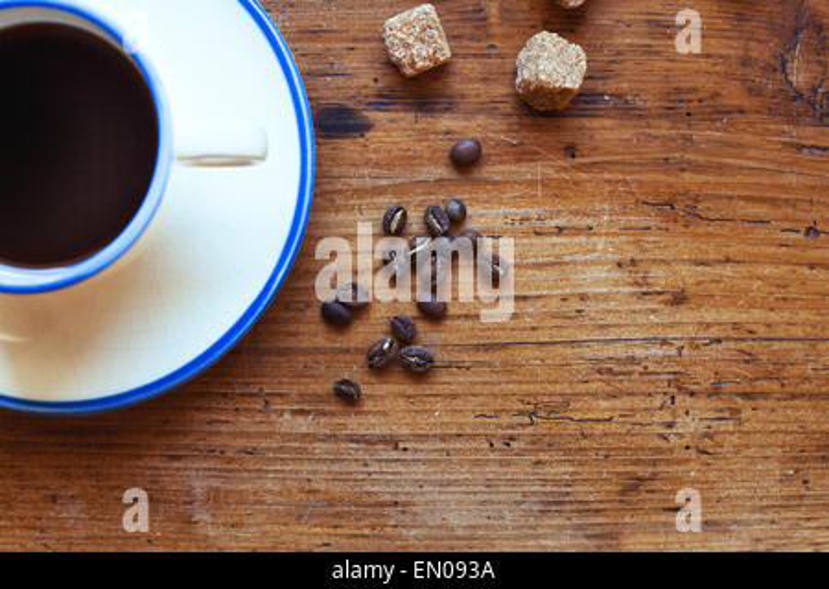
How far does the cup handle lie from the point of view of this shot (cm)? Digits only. 27.2
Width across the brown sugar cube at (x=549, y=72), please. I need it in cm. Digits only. 2.0
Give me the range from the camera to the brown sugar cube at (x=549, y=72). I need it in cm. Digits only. 34.2
